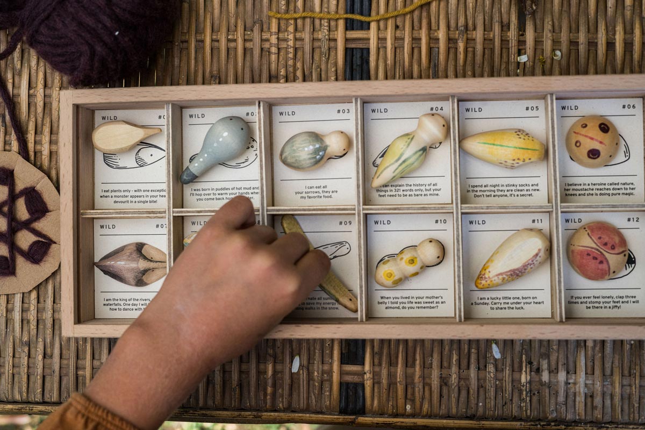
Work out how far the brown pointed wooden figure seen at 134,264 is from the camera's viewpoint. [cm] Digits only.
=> 44.5
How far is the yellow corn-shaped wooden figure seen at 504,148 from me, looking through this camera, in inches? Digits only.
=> 16.5
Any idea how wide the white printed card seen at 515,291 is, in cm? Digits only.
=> 5.9
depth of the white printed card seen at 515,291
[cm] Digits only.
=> 43.3
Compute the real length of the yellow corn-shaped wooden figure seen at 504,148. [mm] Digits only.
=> 56
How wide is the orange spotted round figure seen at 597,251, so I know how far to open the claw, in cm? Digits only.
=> 4.0
